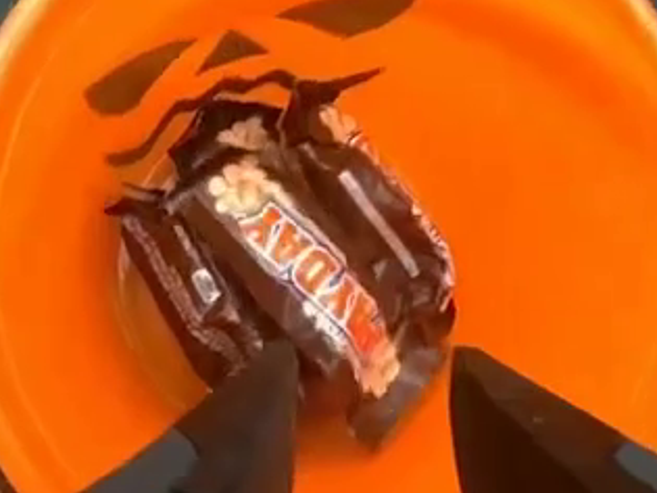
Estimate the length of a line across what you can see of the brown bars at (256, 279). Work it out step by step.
Real size ≈ 8.2 cm
Opposite edges: (164, 315), (425, 214)
Size in pixels = √((425 - 164)² + (315 - 214)²) = 280 px
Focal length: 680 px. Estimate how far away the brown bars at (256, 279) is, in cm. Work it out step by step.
Depth = focal length × real size / size in pixels = 680 × 8.2 / 280 = 19.9 cm
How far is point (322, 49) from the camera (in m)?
0.19
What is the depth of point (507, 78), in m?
0.17
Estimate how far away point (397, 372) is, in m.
0.19
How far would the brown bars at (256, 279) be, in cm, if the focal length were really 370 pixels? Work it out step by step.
Depth = focal length × real size / size in pixels = 370 × 8.2 / 280 = 10.8 cm
